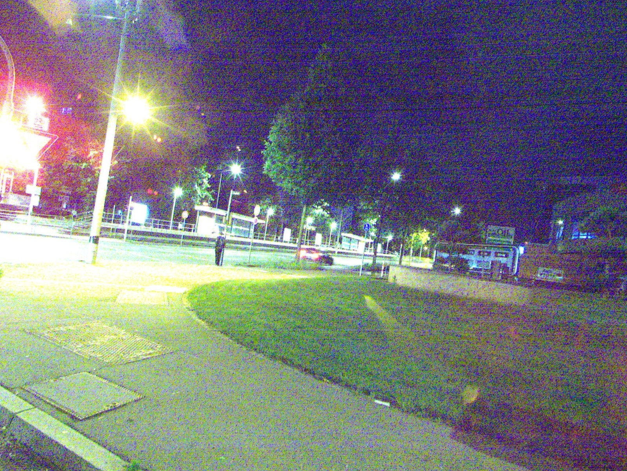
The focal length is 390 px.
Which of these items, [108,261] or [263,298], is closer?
[263,298]

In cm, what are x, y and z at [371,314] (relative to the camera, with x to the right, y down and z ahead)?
(93, 123, 630)

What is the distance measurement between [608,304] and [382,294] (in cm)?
653

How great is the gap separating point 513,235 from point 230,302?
6115 centimetres

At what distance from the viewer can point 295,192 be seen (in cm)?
2438

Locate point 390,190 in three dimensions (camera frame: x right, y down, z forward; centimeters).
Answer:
(668, -377, 3470)

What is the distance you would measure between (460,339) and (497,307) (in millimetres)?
1682

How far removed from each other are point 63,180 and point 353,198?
4266 centimetres

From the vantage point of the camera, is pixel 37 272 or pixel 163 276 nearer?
pixel 37 272

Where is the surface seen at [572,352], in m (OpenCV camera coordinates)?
(3.39, 1.48, 5.29)

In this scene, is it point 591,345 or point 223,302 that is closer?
point 591,345

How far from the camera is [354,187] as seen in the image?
83.6 ft

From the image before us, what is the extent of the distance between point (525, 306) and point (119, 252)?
18974mm

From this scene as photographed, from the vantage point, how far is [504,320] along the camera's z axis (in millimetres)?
6189

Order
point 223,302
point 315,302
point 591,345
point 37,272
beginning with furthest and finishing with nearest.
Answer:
point 37,272
point 223,302
point 315,302
point 591,345

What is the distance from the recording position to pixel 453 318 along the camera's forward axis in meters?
6.19

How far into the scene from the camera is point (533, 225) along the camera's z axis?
60.0 metres

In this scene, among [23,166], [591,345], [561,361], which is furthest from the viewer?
[23,166]

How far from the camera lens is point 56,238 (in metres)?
22.3

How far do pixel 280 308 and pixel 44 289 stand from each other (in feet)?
15.5

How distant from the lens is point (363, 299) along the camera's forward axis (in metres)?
7.04

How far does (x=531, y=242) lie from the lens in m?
58.9

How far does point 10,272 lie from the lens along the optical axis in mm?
8950
